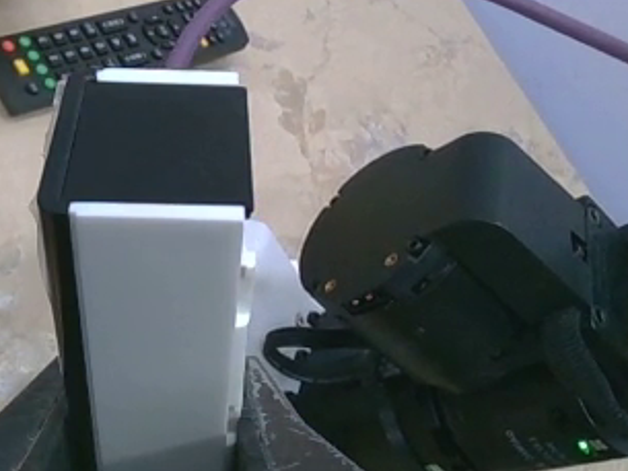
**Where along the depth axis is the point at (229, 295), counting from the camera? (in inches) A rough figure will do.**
3 inches

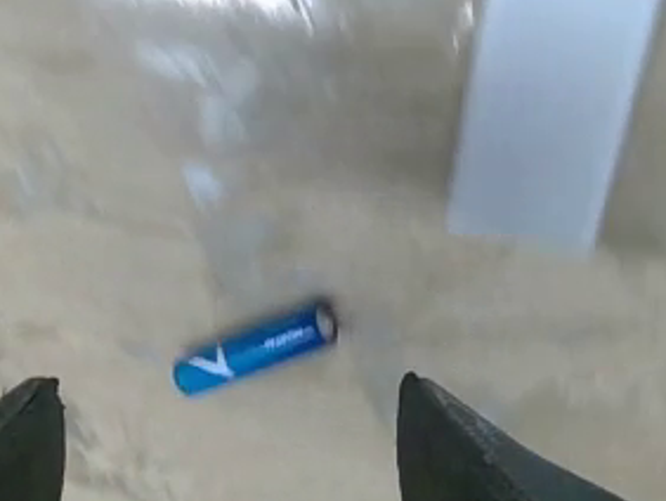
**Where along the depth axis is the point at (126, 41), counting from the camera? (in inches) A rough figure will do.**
8 inches

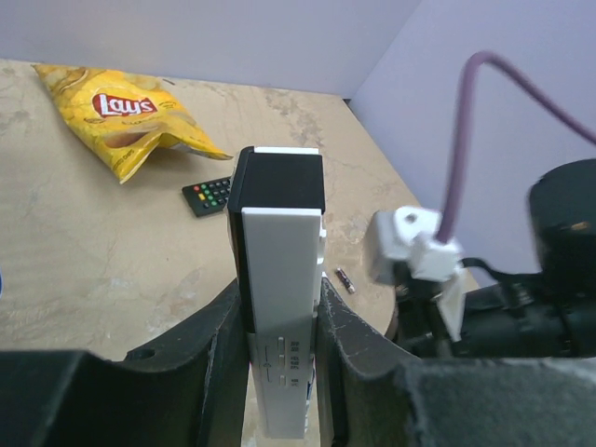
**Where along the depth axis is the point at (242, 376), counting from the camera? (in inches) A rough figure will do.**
4 inches

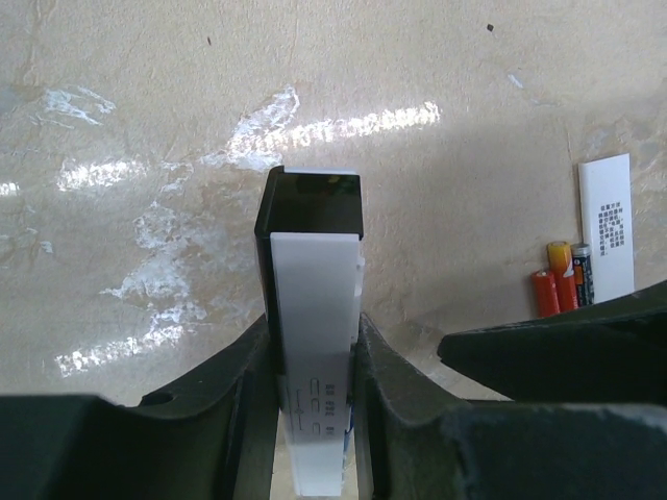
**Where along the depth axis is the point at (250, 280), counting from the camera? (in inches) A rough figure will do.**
7 inches

